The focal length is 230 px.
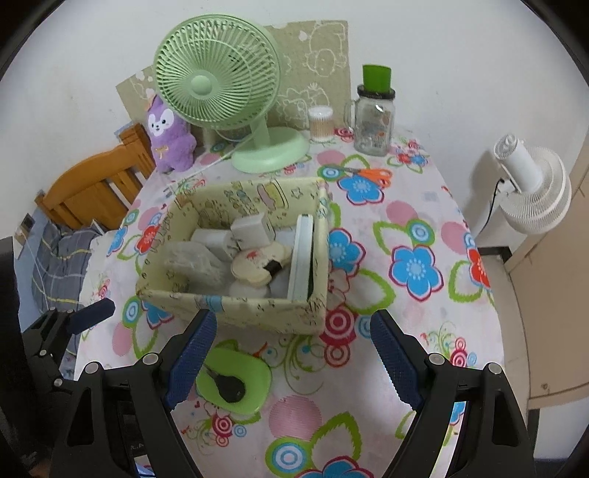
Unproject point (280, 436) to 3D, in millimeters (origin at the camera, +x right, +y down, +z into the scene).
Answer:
(-14, 201, 186)

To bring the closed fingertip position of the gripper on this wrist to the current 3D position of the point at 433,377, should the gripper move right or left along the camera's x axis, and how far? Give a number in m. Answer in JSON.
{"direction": "right", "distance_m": 0.050}

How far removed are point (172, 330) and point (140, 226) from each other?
26.5cm

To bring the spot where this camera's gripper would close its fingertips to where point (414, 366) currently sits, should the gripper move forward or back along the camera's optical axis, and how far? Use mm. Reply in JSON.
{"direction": "back", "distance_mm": 61}

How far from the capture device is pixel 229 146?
51.5 cm

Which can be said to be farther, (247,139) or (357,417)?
(247,139)

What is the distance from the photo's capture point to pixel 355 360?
0.735ft

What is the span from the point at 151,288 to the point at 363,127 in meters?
0.431

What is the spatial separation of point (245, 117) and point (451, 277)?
395 millimetres

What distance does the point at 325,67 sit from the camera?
37.4 cm

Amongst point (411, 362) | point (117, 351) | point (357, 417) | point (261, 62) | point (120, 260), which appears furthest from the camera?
point (120, 260)

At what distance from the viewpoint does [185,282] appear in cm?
28.3

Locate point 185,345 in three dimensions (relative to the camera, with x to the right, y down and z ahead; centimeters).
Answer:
(-4.4, 3.9, 8.1)

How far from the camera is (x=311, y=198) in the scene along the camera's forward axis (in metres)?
0.268

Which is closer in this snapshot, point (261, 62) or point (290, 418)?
point (290, 418)

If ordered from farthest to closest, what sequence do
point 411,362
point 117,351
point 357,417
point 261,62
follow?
point 117,351 > point 261,62 > point 357,417 > point 411,362

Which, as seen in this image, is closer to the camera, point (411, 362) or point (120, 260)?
point (411, 362)

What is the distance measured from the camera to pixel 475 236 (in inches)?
23.03

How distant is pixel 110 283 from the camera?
0.332 meters

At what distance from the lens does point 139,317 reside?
28.8 centimetres

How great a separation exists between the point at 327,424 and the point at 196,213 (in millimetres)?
317

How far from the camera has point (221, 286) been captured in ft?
0.925

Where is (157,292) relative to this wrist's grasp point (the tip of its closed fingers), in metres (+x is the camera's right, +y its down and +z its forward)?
(-0.133, 0.003, 0.062)

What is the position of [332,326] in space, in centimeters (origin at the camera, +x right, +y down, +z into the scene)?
(4.6, 8.7, 25.0)

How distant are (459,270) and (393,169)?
23.0 centimetres

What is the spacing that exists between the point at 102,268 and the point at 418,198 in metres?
0.635

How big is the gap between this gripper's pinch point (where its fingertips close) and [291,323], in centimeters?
8.1
